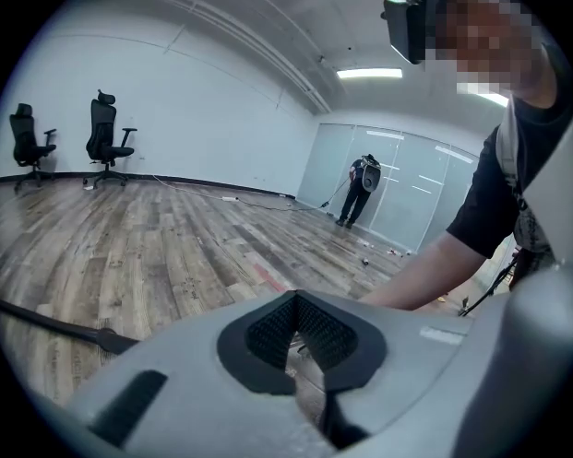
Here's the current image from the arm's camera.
[INFO] the point at (275,130) z distance from camera: 2.80 metres
[INFO] the point at (293,100) z distance from camera: 2.70 metres
[INFO] the point at (184,130) distance from viewpoint: 1.69 metres
[INFO] the point at (275,123) vs the point at (394,175) nearer: the point at (394,175)
[INFO] the point at (253,154) distance from lens: 2.74 metres
[INFO] viewer distance to the point at (396,151): 2.21 metres
